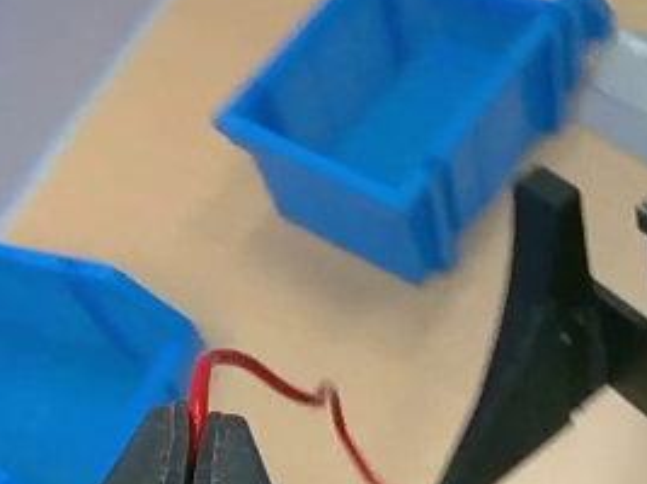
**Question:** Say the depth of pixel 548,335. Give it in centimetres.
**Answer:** 30.7 cm.

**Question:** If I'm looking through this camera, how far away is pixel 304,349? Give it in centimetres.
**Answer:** 64.0 cm.

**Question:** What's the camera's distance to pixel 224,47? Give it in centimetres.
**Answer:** 83.5 cm.

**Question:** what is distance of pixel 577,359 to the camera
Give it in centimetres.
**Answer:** 32.2 cm.

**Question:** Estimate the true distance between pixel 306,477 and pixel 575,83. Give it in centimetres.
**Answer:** 32.7 cm.

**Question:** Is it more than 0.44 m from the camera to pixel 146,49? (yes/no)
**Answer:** Yes.

